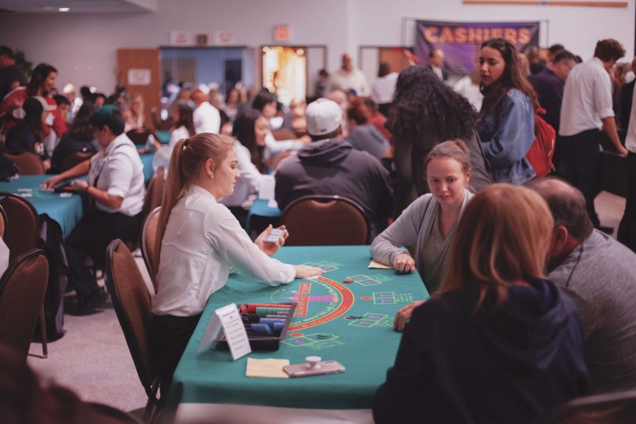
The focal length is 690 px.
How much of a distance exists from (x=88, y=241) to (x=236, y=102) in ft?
24.1

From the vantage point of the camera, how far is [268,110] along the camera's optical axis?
21.7 ft

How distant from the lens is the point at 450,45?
43.9 feet

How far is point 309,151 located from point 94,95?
5342 millimetres

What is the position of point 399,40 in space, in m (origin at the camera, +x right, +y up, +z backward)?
(1.58, 3.35, -13.45)

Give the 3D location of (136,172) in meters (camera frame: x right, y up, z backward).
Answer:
(-1.22, 0.27, -4.62)

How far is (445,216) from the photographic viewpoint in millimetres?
2723

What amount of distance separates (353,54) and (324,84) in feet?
3.88

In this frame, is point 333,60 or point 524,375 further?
point 333,60

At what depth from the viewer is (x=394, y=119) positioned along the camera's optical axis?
13.1 ft

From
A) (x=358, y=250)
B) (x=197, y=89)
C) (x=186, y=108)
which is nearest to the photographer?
(x=358, y=250)

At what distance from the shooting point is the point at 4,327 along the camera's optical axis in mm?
2104

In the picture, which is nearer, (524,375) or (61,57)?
(524,375)

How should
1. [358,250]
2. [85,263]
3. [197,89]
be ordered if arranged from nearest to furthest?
1. [358,250]
2. [85,263]
3. [197,89]

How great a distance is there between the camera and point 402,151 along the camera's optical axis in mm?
4070

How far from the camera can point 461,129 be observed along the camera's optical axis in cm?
386

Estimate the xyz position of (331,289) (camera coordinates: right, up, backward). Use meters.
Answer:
(0.05, -0.28, -2.46)

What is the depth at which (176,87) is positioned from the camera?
1327cm

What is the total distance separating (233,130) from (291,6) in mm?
7804

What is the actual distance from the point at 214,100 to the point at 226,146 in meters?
7.63

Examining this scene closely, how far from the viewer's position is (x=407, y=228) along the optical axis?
2865 mm

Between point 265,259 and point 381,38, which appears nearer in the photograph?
point 265,259

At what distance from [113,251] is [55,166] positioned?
4214 millimetres
